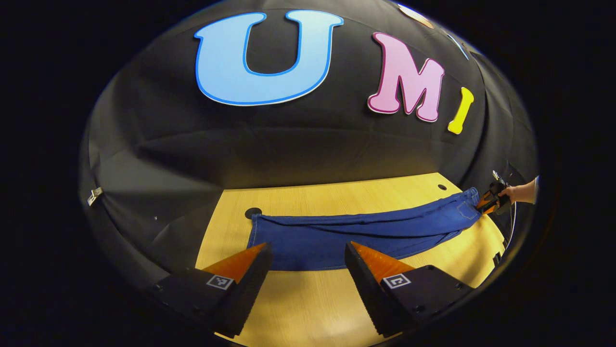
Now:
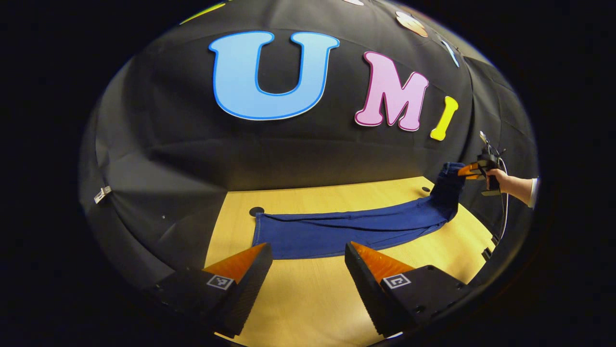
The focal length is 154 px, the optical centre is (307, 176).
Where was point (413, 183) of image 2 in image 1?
[430, 181]
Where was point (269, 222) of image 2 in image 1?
[267, 226]
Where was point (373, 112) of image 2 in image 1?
[388, 97]
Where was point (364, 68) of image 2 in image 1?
[374, 49]
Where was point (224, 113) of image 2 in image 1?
[209, 100]
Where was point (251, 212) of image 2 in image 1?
[247, 213]
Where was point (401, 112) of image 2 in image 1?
[419, 100]
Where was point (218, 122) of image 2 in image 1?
[205, 113]
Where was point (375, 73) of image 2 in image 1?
[388, 55]
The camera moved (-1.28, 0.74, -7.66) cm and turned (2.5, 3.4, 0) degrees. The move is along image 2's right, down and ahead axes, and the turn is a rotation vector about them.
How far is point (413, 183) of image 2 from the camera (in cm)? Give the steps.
Same point in image 1: (430, 181)
Lens distortion: too large to triangulate
Depth by eye: about 68.5 cm
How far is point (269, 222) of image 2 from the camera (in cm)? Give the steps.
Same point in image 1: (267, 226)
Lens distortion: too large to triangulate
Depth by eye: about 43.8 cm
